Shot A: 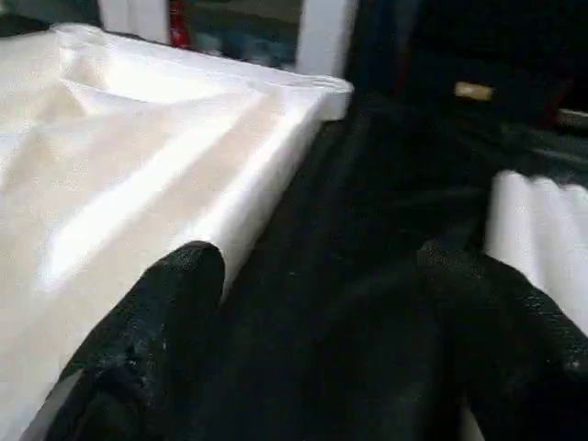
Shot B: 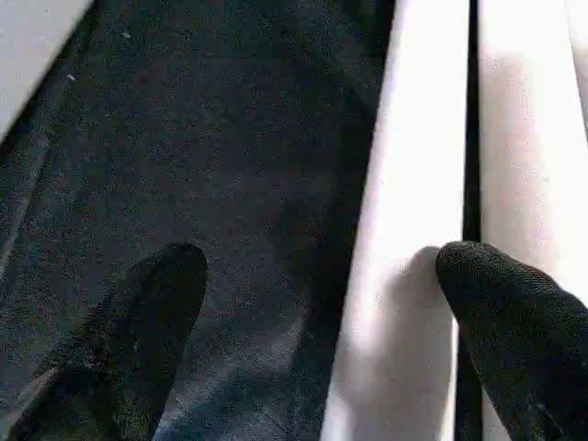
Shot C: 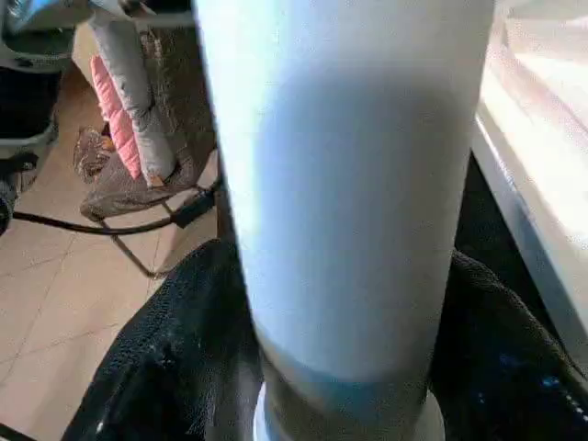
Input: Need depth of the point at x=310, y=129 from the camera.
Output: 4.8 cm
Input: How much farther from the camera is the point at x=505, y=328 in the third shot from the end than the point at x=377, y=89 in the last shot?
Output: 2.4 cm
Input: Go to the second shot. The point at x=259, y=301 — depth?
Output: 17.0 cm
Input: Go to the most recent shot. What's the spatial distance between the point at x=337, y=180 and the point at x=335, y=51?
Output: 1.6 cm
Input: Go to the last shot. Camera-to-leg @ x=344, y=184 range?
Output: 5.1 cm
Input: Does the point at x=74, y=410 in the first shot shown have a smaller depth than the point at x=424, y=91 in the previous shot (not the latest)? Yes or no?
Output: yes
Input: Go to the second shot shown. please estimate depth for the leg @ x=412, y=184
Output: 12.2 cm
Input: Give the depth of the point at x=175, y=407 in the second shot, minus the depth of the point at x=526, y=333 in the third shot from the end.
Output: 8.9 cm
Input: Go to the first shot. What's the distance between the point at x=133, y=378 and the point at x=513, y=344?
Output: 6.8 cm
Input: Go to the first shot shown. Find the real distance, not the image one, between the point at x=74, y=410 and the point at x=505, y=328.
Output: 7.5 cm
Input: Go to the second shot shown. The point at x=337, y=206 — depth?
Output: 18.7 cm
